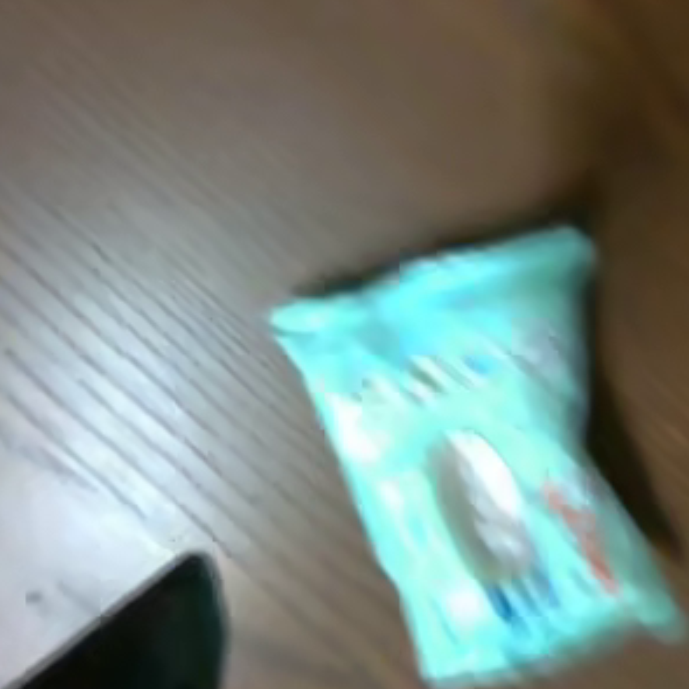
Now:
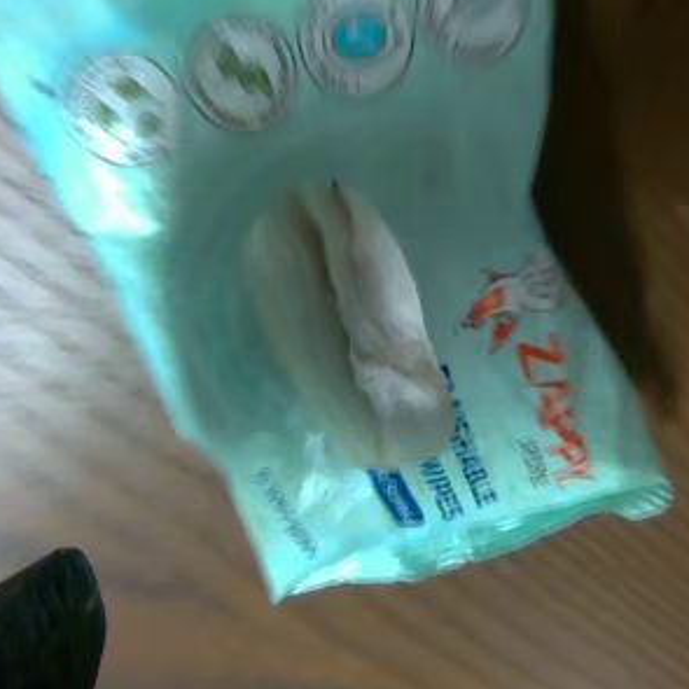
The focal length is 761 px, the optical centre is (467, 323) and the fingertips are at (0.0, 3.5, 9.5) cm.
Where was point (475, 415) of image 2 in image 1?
[545, 553]
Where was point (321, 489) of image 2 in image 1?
[458, 599]
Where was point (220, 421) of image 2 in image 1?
[404, 556]
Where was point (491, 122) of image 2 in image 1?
[544, 401]
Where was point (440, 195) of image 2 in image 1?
[518, 432]
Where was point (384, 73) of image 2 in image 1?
[492, 377]
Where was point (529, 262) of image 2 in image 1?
[568, 467]
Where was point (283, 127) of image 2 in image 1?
[441, 402]
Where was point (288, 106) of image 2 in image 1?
[444, 392]
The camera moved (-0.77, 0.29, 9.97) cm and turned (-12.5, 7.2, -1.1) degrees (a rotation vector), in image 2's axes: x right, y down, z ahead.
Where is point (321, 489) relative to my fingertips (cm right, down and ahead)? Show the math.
In image 1: (458, 599)
Lens distortion: small
Corrected for the turn = (458, 599) rotated by (12.5, -7.2, 1.1) degrees = (361, 423)
Parallax in y = 423 - 489 = -66 px
Pixels from centre = 423 - 323 = 100 px
Depth = (focal length · move down - pixels from centre · move ahead) / parallax = (761 · 0.29 - 100 · 9.97) / (-66) = (220.69 - 997) / (-66) = -776.31 / (-66) = 11.8 cm
Right of the camera = (x - centre x) · depth / focal length = (321 - 467) · 11.8 / 761 = -2.3 cm
Down from the camera = (y - centre y) · depth / focal length = (489 - 323) · 11.8 / 761 = 2.6 cm
From the fingertips = (right, down, depth) - fingertips = (-2.3, 2.6, 11.8) - (0.0, 3.5, 9.5) = (-2.3, -0.9, 2.3) cm
Would the fingertips close on that exact spot? no
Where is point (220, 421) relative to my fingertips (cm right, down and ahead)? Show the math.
In image 1: (404, 556)
Lens distortion: small
Corrected for the turn = (404, 556) rotated by (12.5, -7.2, 1.1) degrees = (308, 383)
Parallax in x = 308 - 220 = 88 px
Pixels from centre = 308 - 467 = -159 px
Depth = (focal length · move right - pixels from centre · move ahead) / parallax = (761 · (-0.77) - (-159) · 9.97) / 88 = (-585.97 - (-1585.23)) / 88 = 999.26 / 88 = 11.4 cm
Right of the camera = (x - centre x) · depth / focal length = (220 - 467) · 11.4 / 761 = -3.7 cm
Down from the camera = (y - centre y) · depth / focal length = (421 - 323) · 11.4 / 761 = 1.5 cm
From the fingertips = (right, down, depth) - fingertips = (-3.7, 1.5, 11.4) - (0.0, 3.5, 9.5) = (-3.7, -2.0, 1.9) cm
Would the fingertips close on that exact spot? no
